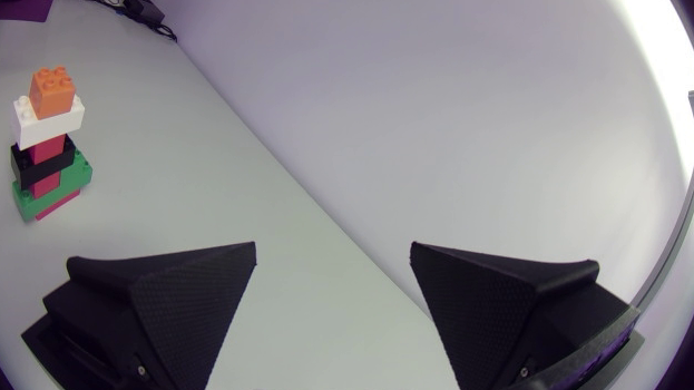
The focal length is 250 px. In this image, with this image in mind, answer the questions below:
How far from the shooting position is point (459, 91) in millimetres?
494

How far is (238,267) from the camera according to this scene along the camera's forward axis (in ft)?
0.301

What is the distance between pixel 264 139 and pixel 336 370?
546 millimetres

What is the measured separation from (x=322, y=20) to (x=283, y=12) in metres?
0.126

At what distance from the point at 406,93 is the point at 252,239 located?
0.435m

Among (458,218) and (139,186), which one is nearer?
(139,186)

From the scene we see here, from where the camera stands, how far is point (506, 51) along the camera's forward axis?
0.444 meters

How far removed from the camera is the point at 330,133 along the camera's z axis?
22.78 inches

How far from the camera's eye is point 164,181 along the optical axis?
0.266 m

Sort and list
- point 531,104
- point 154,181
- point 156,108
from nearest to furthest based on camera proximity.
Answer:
1. point 154,181
2. point 156,108
3. point 531,104

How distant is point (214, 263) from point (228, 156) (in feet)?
1.366

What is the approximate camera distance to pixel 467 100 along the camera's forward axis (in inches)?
19.46

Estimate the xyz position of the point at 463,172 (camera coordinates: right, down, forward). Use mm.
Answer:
(263, -49, 526)

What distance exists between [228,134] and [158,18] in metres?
0.649

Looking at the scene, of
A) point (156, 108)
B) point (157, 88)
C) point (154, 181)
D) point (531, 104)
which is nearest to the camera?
point (154, 181)

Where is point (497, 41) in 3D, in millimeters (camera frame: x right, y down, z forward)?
(365, -358, 444)

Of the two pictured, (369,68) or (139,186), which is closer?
(139,186)

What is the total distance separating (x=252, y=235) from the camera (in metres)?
0.339

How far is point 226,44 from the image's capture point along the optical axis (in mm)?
598

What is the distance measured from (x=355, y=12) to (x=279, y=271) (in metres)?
0.594

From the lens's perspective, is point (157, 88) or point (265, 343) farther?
point (157, 88)

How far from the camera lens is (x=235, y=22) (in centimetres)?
58.0

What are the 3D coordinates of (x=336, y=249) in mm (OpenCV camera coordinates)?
(-20, 108, 502)
